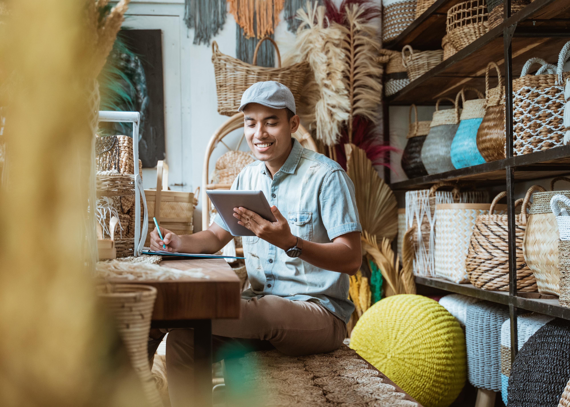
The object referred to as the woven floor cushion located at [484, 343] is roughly thirty-seven centimetres long.
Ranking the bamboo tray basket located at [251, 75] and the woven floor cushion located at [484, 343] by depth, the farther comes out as the bamboo tray basket.
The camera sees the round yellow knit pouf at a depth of two hundred eighty-three centimetres.
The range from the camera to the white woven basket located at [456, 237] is three hundred fourteen centimetres.
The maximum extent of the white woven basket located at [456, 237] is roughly thirty-six centimetres.
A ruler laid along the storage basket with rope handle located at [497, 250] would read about forty centimetres.
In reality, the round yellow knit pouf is fifty-one centimetres wide.
